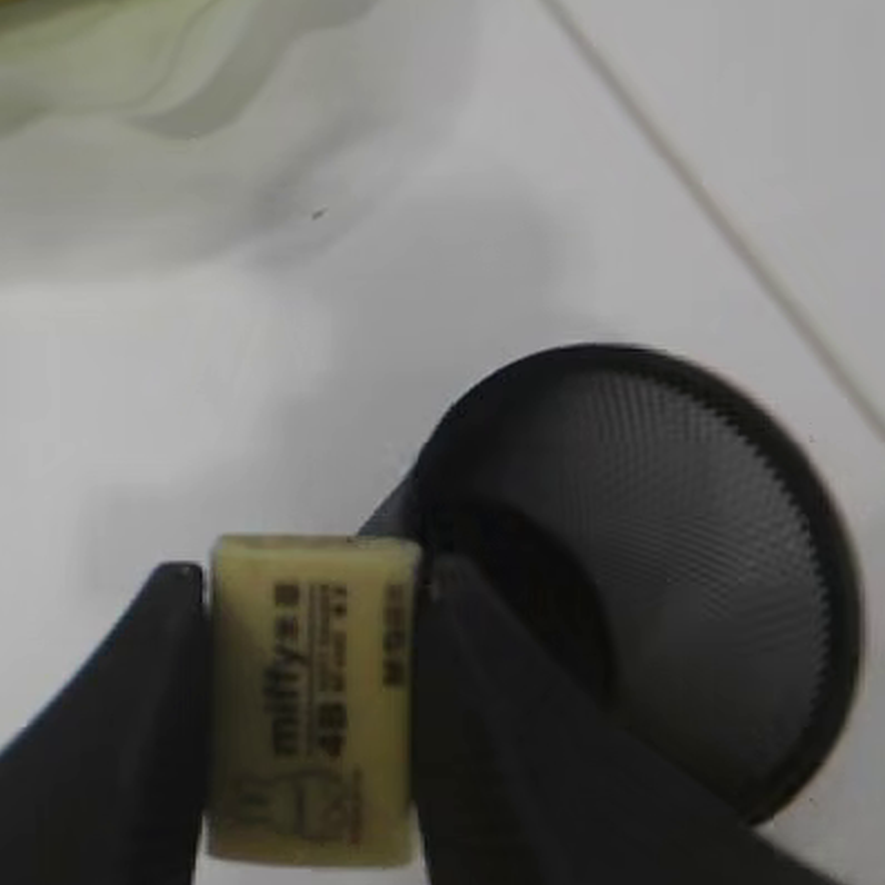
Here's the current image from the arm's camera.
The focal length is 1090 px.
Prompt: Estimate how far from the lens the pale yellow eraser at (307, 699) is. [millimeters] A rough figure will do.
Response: 111 mm

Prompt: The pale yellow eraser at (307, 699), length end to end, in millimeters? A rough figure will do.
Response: 33 mm

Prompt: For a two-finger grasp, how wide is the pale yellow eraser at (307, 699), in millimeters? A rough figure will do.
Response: 20 mm

